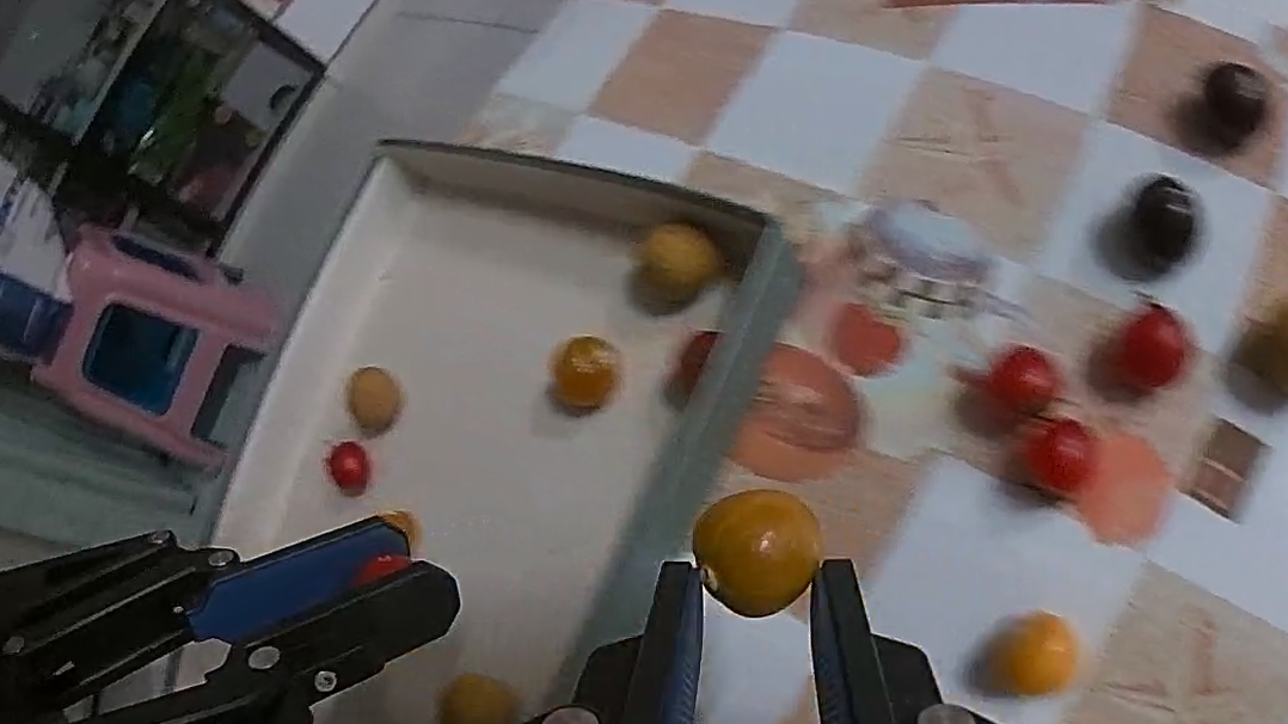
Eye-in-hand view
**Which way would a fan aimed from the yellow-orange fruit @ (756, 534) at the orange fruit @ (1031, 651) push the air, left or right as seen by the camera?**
Right

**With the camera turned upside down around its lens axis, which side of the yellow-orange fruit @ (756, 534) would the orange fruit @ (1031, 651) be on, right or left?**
Left

